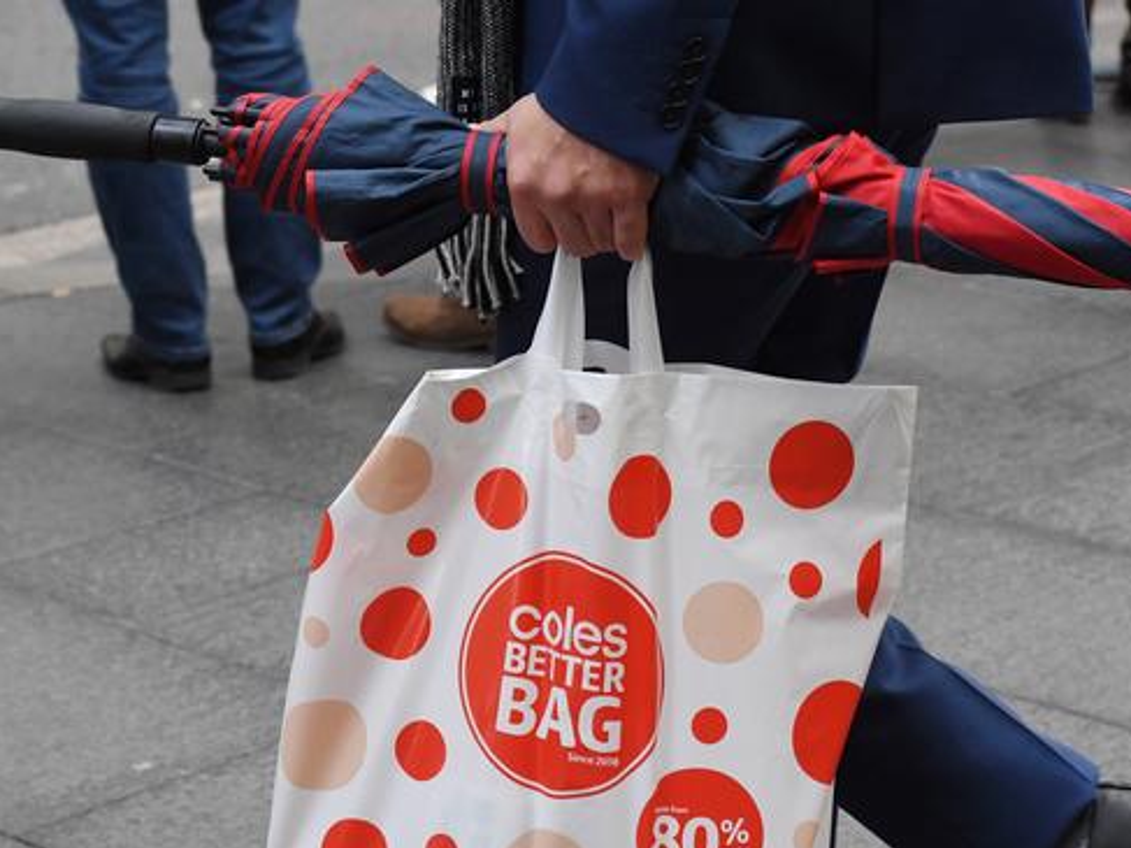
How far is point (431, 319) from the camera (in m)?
6.238
